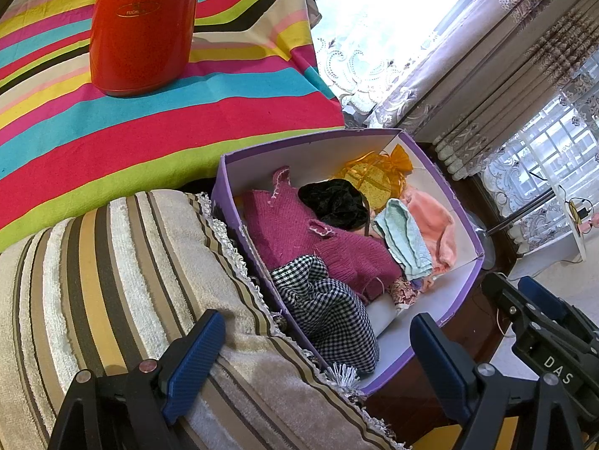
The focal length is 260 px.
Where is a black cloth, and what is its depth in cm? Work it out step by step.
Position in the image: (333, 200)
Opposite edges: (317, 182), (359, 226)
Apparent span = √((359 − 317)² + (226 − 182)²) = 61 px
Actual span ≈ 7.4 cm
Depth = focal length × actual span ÷ apparent span = 260 × 7.4 ÷ 61 = 31.5 cm
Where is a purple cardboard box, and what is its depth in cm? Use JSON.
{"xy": [312, 156], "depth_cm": 31.5}
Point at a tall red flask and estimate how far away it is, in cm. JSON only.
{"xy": [156, 58], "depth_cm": 18.6}
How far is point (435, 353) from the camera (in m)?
0.082
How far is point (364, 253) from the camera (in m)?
0.278
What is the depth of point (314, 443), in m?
0.090
